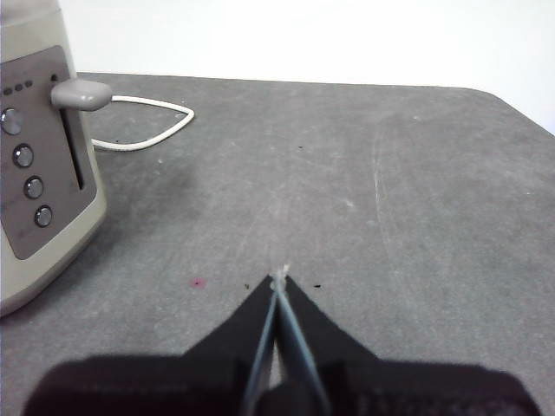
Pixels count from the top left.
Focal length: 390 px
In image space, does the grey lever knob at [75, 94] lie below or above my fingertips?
Above
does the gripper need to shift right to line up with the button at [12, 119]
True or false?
False
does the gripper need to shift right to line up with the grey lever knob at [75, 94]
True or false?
False
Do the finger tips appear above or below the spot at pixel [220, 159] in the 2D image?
Below
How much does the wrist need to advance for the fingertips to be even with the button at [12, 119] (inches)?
3.8 in
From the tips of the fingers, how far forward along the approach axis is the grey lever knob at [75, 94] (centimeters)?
12.4 cm
